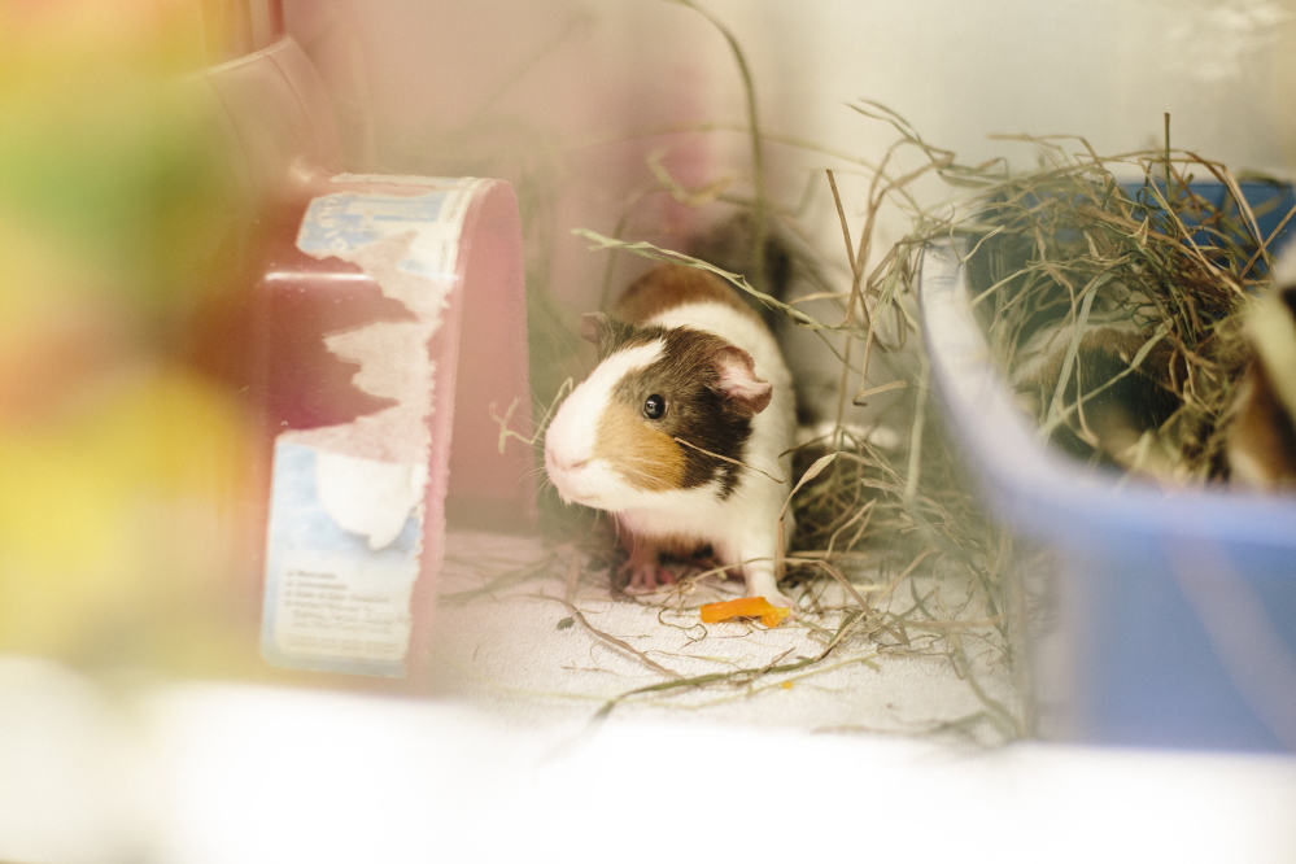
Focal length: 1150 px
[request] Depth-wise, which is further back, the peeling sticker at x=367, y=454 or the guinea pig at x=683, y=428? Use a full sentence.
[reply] Depth comparison of the peeling sticker at x=367, y=454 and the guinea pig at x=683, y=428: the farther is the guinea pig.
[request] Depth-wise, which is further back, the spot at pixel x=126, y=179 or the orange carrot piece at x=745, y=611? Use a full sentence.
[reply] Depth comparison of the spot at pixel x=126, y=179 and the orange carrot piece at x=745, y=611: the farther is the orange carrot piece at x=745, y=611.
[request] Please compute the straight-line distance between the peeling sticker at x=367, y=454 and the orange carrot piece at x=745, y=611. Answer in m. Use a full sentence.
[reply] Going straight from the peeling sticker at x=367, y=454 to the orange carrot piece at x=745, y=611 covers 0.135 m.
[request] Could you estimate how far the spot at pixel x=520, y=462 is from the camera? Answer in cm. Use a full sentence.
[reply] In this image, the depth of the spot at pixel x=520, y=462 is roughly 41.6 cm.
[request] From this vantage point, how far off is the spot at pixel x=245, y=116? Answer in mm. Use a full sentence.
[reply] The estimated depth of the spot at pixel x=245, y=116 from the camera is 353 mm.
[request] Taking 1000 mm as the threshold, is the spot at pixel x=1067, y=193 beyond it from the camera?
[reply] no
